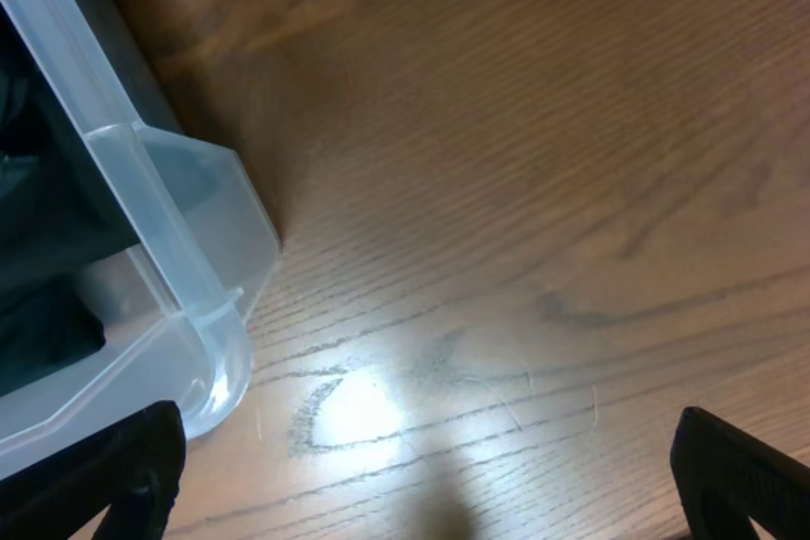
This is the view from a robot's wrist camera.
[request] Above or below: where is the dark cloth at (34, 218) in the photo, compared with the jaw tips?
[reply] above
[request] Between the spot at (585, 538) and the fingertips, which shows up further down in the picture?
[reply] the spot at (585, 538)
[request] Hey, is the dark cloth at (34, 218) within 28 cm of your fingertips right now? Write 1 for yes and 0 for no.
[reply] 1
